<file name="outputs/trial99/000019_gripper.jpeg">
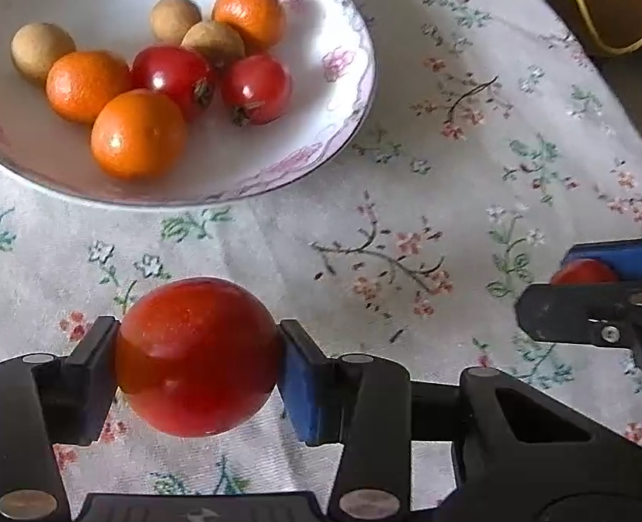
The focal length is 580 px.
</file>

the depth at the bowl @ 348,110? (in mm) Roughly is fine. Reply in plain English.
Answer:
Depth: 219 mm.
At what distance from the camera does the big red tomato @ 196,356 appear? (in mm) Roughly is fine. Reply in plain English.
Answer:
It's about 123 mm away.
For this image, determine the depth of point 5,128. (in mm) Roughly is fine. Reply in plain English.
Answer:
The camera is 189 mm from point 5,128.
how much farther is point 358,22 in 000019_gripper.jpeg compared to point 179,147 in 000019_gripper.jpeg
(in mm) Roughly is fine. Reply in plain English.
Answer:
Around 46 mm, I think.
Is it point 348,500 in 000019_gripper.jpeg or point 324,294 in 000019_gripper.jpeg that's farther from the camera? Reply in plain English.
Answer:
Probably point 324,294 in 000019_gripper.jpeg.
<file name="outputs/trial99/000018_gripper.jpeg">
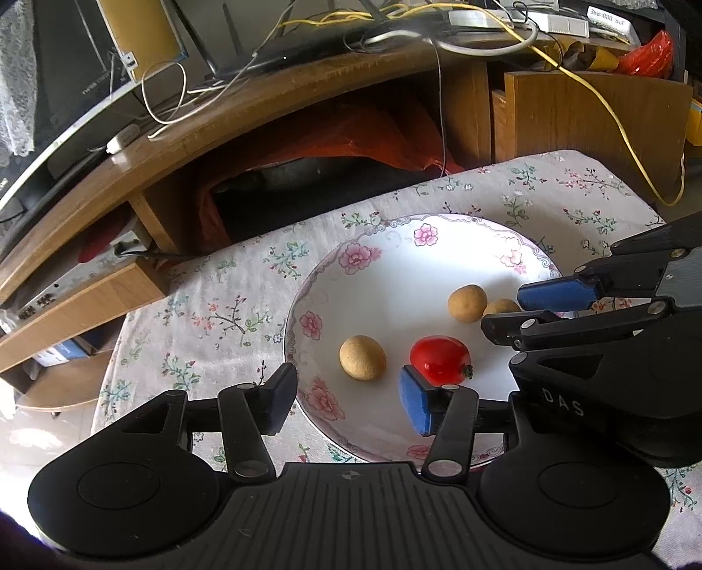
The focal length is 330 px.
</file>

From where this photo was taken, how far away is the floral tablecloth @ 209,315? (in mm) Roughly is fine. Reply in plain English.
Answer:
283 mm from the camera.
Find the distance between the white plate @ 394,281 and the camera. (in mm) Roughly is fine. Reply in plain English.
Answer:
Estimated at 241 mm.
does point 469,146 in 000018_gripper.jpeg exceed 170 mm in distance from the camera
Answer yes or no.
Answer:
yes
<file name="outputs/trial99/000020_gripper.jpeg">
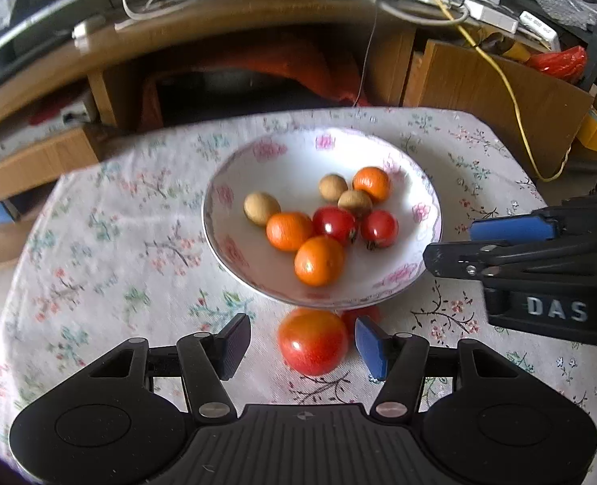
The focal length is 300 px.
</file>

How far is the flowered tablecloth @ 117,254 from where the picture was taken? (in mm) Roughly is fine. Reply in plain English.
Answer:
I'd estimate 225 mm.
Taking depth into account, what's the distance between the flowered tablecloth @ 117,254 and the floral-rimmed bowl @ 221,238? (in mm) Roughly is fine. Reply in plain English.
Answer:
About 104 mm.
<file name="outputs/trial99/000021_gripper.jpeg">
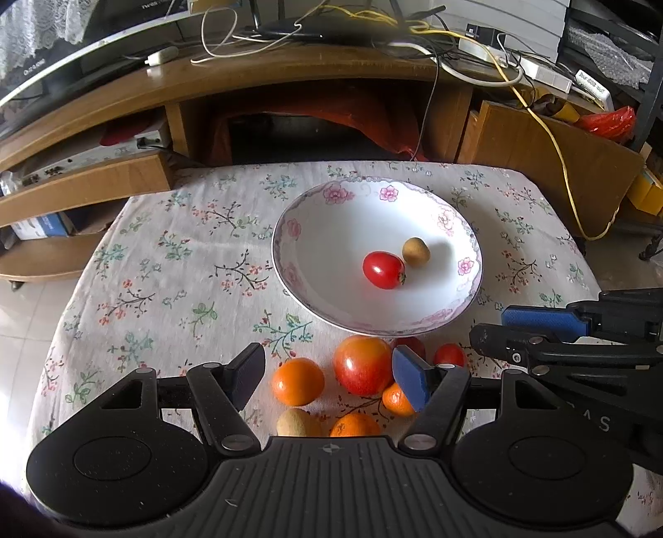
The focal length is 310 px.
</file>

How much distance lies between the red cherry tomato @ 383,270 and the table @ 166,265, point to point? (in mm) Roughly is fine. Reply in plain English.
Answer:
It's about 206 mm.
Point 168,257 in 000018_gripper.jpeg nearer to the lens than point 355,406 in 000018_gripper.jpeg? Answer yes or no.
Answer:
no
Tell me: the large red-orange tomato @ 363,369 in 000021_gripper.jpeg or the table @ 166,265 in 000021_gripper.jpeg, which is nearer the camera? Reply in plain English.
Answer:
The large red-orange tomato, I think.
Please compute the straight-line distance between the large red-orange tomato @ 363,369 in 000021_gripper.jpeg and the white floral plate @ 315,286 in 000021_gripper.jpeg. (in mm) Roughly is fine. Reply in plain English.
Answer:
I'd say 87 mm.
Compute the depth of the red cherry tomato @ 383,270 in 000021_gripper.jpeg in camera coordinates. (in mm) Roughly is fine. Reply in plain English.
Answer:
Around 242 mm.
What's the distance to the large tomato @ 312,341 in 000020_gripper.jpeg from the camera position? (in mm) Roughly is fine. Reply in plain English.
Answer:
The depth is 155 mm.
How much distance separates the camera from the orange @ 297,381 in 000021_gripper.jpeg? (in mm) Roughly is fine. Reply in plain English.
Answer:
Maybe 190 mm.
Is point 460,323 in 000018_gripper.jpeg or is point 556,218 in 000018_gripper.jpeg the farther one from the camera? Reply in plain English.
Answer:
Looks like point 556,218 in 000018_gripper.jpeg.
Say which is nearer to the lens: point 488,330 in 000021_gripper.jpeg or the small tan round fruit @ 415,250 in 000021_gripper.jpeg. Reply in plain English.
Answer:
I'd say point 488,330 in 000021_gripper.jpeg.
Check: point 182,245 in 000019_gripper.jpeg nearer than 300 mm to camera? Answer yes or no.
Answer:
yes
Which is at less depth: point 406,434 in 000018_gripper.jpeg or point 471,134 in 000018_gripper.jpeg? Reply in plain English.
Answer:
Should be point 406,434 in 000018_gripper.jpeg.
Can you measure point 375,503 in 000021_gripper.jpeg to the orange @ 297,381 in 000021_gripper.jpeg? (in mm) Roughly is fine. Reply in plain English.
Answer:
I get 153 mm.
